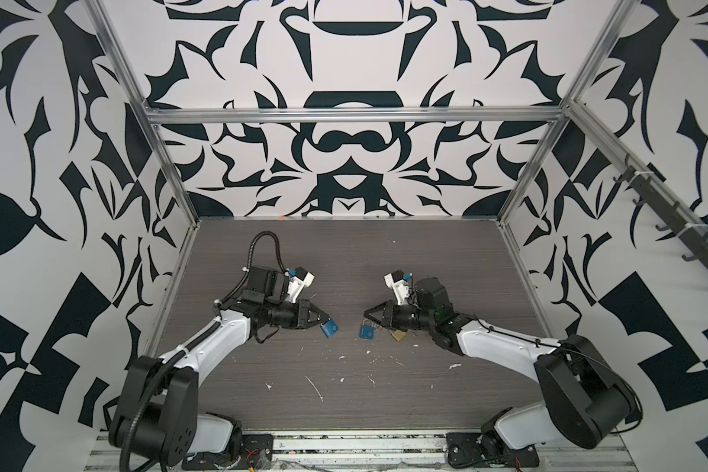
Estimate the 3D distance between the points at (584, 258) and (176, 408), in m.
1.017
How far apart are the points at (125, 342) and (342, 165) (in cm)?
84.0
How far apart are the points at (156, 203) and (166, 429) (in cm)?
81.1
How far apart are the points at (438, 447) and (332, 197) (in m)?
0.839
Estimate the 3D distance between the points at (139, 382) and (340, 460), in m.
0.509
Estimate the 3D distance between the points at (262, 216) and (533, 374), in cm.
102.8
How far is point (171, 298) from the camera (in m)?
1.076
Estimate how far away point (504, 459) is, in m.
0.695
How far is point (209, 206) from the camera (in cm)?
123.2
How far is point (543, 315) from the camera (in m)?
1.049
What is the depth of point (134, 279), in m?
0.933
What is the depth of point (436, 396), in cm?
85.0
